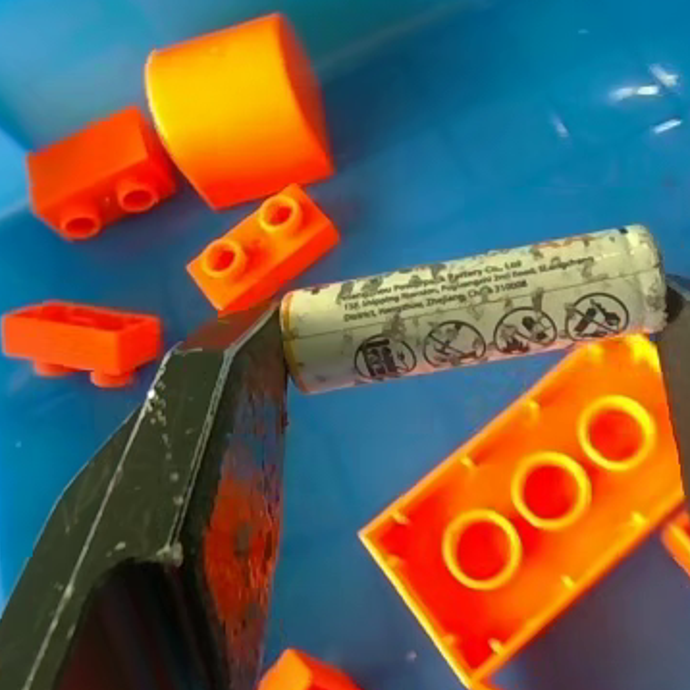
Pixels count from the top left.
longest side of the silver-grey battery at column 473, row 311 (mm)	47
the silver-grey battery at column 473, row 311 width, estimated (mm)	13
